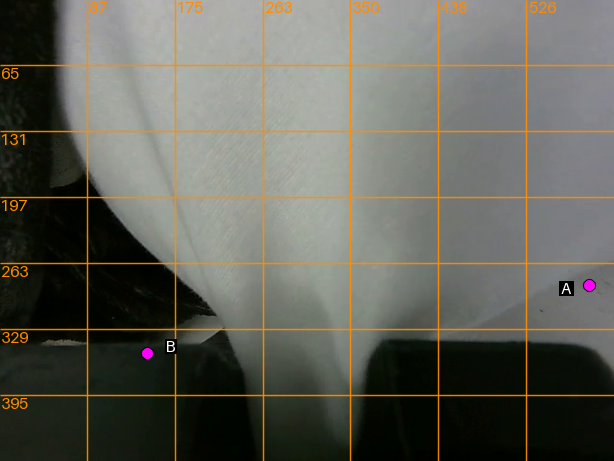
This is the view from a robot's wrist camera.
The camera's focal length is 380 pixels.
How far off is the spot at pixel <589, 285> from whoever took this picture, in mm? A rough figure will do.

185 mm

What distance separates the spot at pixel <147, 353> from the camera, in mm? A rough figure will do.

33 mm

